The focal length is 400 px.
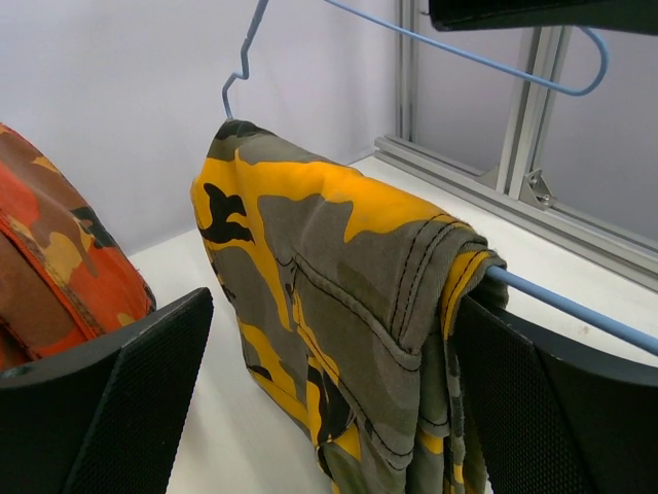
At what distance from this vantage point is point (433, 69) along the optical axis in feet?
2.408

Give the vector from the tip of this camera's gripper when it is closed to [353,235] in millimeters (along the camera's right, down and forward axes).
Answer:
(11, -24, 22)

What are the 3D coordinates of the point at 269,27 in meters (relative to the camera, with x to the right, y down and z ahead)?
(-0.095, -0.337, 0.604)

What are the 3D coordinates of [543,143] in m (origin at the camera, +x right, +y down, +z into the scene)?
(0.281, -0.142, 0.531)

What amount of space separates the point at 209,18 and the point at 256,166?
41.7 cm

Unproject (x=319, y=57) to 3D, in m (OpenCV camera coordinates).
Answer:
(-0.022, -0.325, 0.674)

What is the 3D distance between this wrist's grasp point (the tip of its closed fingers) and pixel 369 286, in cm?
2.2

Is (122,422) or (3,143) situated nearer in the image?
(122,422)

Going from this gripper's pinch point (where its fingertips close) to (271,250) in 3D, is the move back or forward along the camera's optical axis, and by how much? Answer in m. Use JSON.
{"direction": "forward", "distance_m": 0.109}

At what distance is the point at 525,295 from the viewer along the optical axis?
18.75 inches

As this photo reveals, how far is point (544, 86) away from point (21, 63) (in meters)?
0.610

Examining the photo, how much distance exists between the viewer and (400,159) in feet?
2.451

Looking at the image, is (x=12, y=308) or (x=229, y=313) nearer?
(x=12, y=308)

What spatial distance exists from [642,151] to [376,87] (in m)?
0.450

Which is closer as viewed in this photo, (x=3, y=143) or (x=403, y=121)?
(x=3, y=143)

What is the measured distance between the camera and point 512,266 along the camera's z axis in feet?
1.710

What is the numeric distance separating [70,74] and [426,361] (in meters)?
0.557

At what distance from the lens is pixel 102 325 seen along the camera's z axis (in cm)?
25.1

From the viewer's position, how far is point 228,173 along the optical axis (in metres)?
0.289

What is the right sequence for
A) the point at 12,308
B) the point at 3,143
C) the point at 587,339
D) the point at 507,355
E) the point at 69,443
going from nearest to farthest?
1. the point at 69,443
2. the point at 507,355
3. the point at 12,308
4. the point at 3,143
5. the point at 587,339

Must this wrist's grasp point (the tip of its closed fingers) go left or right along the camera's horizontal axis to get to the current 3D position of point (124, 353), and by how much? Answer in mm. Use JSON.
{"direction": "left", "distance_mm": 46}

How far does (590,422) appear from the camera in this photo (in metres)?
0.069

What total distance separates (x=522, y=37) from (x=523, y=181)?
0.591 feet

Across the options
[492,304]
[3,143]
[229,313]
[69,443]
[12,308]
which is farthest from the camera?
[229,313]

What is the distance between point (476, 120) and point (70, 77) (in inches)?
24.25

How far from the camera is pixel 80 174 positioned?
0.545m

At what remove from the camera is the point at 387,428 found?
0.523ft
